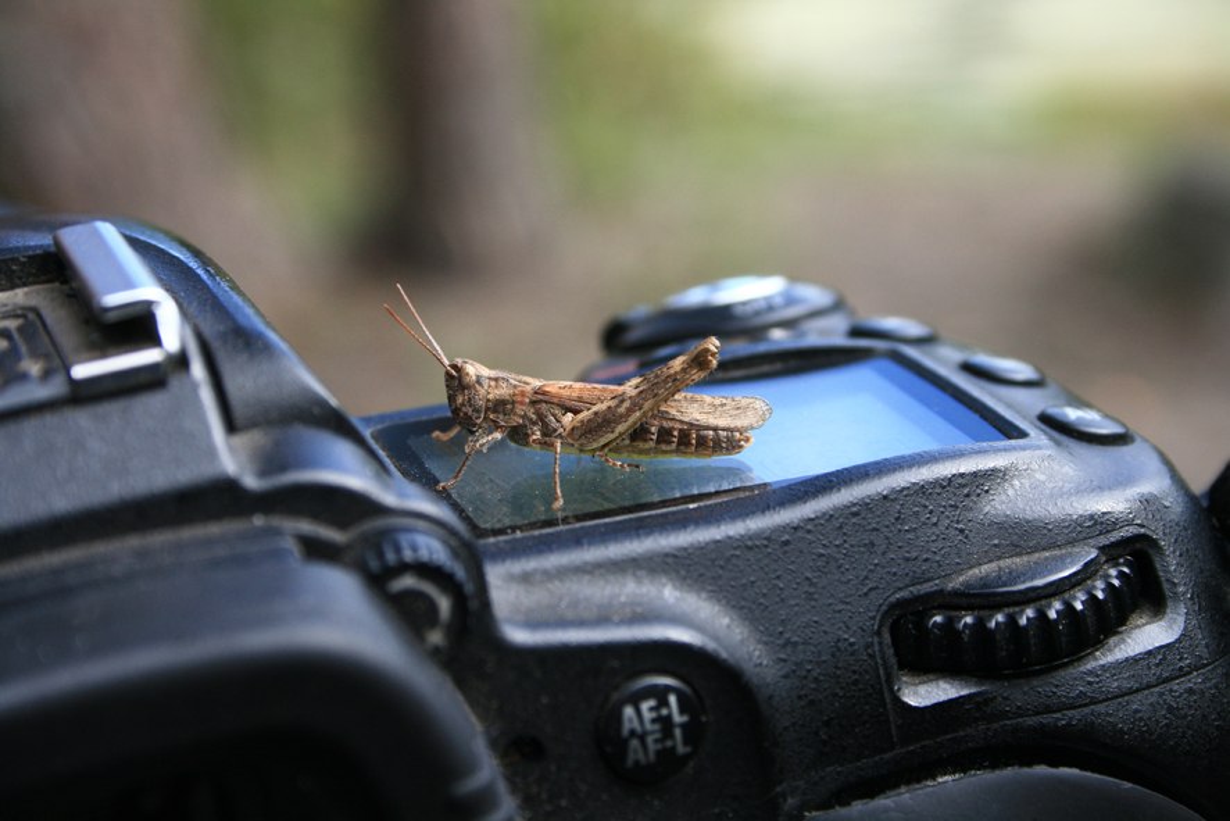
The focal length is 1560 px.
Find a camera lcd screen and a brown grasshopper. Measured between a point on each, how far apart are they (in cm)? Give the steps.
Camera lcd screen: at (775, 457), depth ≈ 9.1 cm
Brown grasshopper: at (596, 410), depth ≈ 10.3 cm
Difference across the image ≈ 1.1 cm
Depth difference = 10.3 − 9.1 = 1.2 cm
Distance = √(difference across the image² + depth difference²) = √(1.1² + 1.2²) = 1.6 cm
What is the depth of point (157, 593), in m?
0.064
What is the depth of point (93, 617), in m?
0.064
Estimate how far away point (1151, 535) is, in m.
0.086
